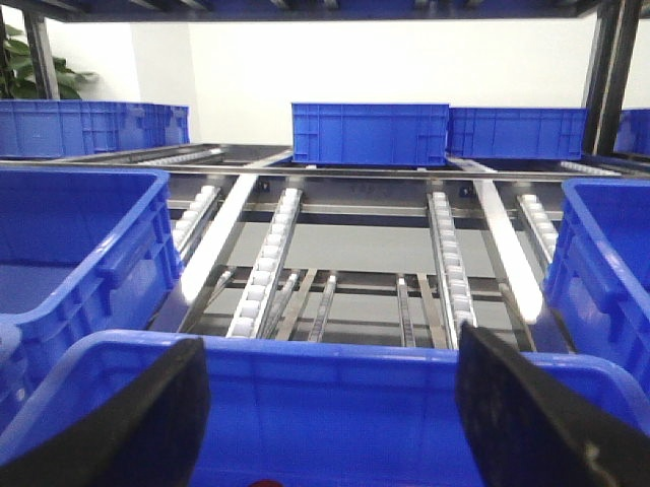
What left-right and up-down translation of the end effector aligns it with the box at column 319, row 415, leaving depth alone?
Roughly 0.7 cm to the left and 22.4 cm down.
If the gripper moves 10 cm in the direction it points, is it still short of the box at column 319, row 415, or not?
Yes.
